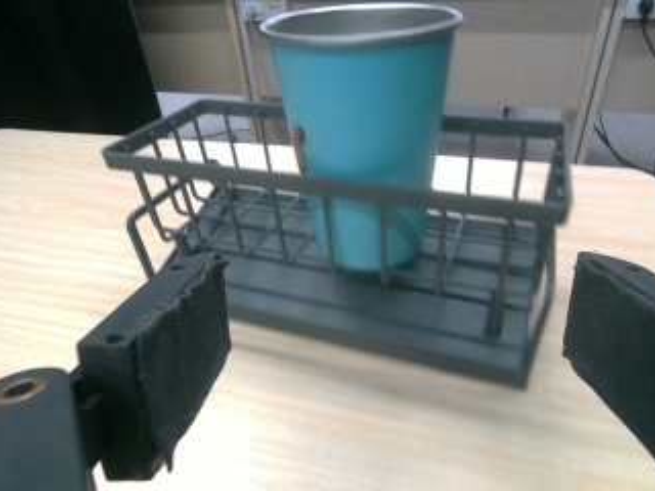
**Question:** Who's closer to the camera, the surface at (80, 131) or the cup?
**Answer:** cup

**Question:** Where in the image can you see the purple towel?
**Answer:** Can't see any purple towel

